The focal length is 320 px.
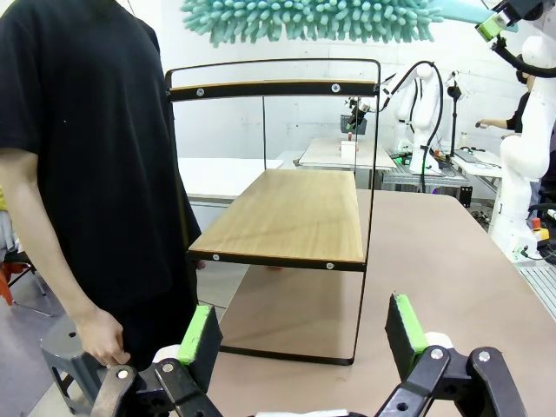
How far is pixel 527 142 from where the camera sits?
715 millimetres

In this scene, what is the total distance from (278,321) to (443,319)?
0.269 meters

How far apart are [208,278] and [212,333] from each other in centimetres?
204.8

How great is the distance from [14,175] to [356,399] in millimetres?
522

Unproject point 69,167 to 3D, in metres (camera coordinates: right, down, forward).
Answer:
(-0.301, -0.067, 0.382)

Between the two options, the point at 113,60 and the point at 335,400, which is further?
the point at 113,60

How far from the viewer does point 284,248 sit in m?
0.353

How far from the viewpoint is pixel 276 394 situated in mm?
336

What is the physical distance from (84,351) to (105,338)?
0.671 meters

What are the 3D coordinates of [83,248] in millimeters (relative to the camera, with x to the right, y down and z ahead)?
(-298, 54, 417)

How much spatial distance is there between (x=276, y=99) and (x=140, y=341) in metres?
3.294

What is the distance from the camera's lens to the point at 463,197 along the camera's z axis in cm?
179.5

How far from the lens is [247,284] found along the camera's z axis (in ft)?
1.829

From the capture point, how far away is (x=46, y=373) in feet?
3.726

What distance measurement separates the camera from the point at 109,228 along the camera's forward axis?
0.444 m

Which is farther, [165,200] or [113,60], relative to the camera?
[165,200]

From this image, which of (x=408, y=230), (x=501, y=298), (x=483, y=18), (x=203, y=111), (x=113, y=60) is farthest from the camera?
(x=203, y=111)

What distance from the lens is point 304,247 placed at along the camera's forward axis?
1.154ft

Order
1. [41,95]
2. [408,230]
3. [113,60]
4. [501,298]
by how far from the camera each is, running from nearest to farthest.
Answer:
1. [41,95]
2. [113,60]
3. [501,298]
4. [408,230]

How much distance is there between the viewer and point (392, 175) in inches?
77.55

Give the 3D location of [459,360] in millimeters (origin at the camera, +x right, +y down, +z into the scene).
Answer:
(62, 51, 87)

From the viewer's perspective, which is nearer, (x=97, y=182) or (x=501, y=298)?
(x=97, y=182)

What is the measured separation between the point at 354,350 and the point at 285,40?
3.472 meters
